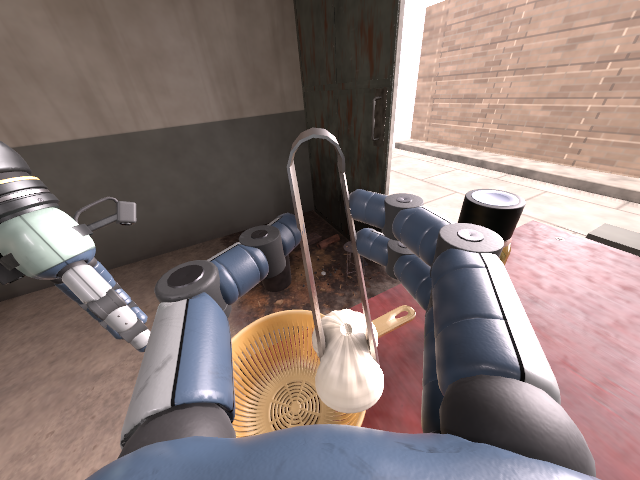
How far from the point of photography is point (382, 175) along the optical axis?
1.55 meters

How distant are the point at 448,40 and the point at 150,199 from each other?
16.864 ft

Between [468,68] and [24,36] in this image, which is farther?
[468,68]

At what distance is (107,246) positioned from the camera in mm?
2115

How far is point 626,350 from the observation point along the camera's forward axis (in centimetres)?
40.7

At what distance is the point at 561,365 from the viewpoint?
0.40 meters

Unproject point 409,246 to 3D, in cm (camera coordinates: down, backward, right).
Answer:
(0.2, -9.0, 3.4)

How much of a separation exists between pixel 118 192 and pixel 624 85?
17.090 ft

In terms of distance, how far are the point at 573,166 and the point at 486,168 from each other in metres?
0.95

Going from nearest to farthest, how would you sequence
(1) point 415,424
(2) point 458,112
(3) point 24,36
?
1. (1) point 415,424
2. (3) point 24,36
3. (2) point 458,112

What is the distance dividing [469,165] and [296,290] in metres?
3.74

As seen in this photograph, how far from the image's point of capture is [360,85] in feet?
4.82

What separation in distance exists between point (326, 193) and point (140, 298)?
1837mm

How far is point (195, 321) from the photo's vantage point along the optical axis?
0.214 ft

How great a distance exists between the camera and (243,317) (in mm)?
1614

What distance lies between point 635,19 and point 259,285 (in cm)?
453.7

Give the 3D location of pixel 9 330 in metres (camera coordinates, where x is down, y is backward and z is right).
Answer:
(0.646, -1.681, -2.218)

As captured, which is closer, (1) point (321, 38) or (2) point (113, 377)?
(2) point (113, 377)

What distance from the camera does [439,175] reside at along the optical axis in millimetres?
3602

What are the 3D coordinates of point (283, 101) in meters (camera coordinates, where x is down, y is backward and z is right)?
(-1.309, -2.224, -0.345)

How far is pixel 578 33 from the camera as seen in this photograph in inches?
107.86

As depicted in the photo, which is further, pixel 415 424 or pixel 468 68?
pixel 468 68

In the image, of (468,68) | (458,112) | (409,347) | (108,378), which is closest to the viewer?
(409,347)
